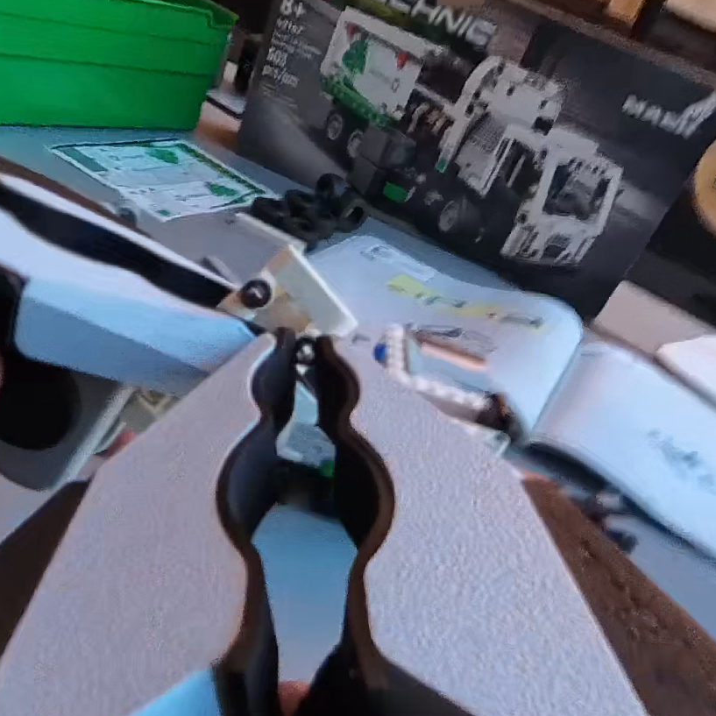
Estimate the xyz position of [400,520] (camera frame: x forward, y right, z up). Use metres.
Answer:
(0.088, 0.005, -0.021)

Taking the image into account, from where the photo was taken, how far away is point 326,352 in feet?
0.414

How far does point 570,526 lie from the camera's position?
0.088 meters

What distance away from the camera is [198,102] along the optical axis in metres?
0.643

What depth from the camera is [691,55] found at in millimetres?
1299

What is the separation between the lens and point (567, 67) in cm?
55.7

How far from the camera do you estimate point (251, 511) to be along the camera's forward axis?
9.9 cm

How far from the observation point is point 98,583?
0.076 m

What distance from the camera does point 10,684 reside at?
2.53 inches

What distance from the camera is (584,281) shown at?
2.007ft

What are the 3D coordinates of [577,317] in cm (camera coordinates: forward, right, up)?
(58.1, 17.3, 2.6)
